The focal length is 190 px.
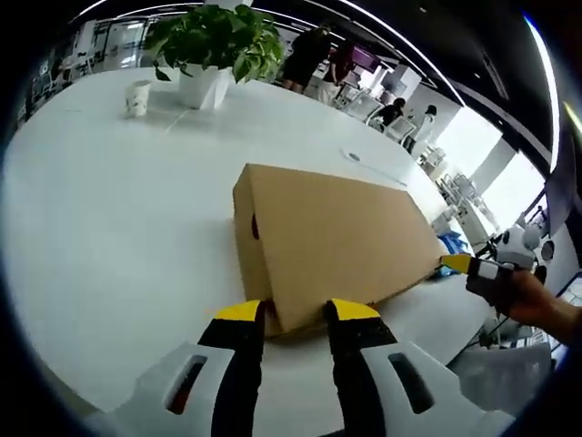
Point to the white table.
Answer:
[100, 228]

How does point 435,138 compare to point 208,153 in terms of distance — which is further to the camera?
point 435,138

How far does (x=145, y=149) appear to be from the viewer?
249 mm

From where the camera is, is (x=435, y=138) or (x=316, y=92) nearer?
(x=316, y=92)

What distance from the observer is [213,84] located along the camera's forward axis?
35.2cm

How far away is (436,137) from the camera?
4108mm

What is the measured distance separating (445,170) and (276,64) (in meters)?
4.997

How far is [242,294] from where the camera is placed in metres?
0.189

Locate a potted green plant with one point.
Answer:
[214, 45]

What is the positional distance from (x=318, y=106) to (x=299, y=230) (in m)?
0.908

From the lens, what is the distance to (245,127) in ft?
1.357

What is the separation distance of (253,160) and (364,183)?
0.214m

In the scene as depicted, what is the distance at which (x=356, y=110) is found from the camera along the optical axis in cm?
222.2

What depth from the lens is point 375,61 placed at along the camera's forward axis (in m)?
2.296

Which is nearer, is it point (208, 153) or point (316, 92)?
point (208, 153)

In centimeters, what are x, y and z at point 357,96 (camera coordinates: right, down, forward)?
(77.1, -154.8, 204.6)

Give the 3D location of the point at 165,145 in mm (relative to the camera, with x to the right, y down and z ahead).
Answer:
(-246, -133, 277)

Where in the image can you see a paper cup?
[136,97]

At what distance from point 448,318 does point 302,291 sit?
16.23 inches

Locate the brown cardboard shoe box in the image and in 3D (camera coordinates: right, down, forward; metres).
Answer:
[337, 241], at (0.033, 0.020, 0.155)

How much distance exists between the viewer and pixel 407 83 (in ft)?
14.709
